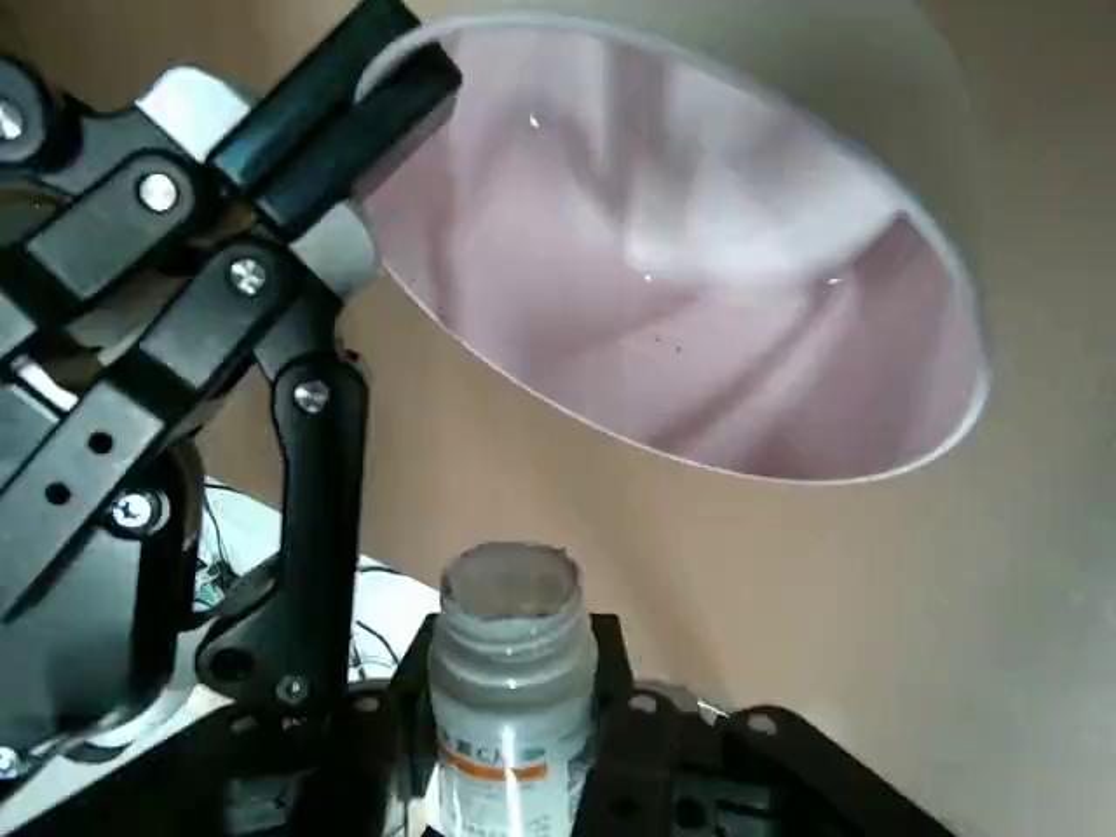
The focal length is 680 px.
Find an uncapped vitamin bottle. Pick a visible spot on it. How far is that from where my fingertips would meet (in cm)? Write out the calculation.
Where the fingertips would meet: at (525, 647), depth ~ 15.6 cm
Uncapped vitamin bottle: at (513, 741), depth ~ 11.3 cm
Forward = object depth - fingertip depth = 11.3 - 15.6 = -4.3 cm
Right of the fingertips ~ 0.0 cm
Down from the fingertips ~ 0.2 cm
Distance = sqrt(forward**2 + right**2 + down**2) = sqrt((-4.3)**2 + 0.0**2 + 0.2**2) = 4.3 cm
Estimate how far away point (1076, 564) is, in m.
0.343
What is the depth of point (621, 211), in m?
0.234
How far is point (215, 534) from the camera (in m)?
1.027
